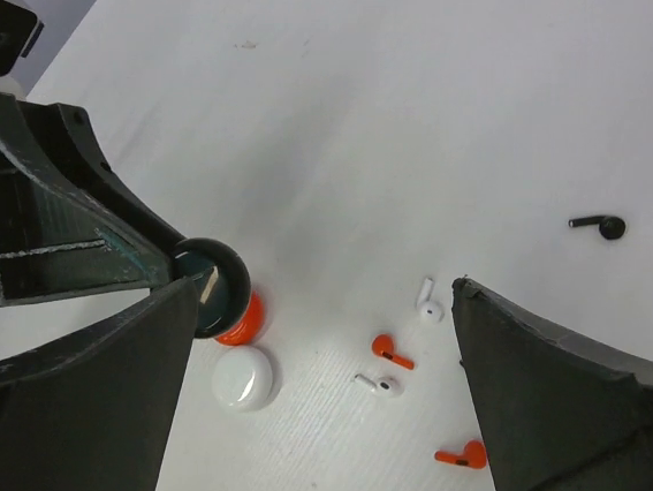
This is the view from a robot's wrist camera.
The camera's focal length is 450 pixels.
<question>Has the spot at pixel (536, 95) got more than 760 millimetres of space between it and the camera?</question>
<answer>no</answer>
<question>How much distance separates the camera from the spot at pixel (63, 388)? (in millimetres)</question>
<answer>Close to 75 millimetres.</answer>
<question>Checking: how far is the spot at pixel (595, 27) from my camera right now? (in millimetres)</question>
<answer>Maybe 336 millimetres.</answer>
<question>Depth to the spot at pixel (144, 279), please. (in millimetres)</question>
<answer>Around 205 millimetres.</answer>
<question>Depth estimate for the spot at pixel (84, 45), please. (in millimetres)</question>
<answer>Depth: 552 millimetres.</answer>
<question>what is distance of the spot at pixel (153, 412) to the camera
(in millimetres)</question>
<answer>It's about 113 millimetres away.</answer>
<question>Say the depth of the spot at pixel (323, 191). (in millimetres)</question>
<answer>Its depth is about 379 millimetres.</answer>
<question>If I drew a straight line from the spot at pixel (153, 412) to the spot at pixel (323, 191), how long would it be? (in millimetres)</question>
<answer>Close to 283 millimetres.</answer>
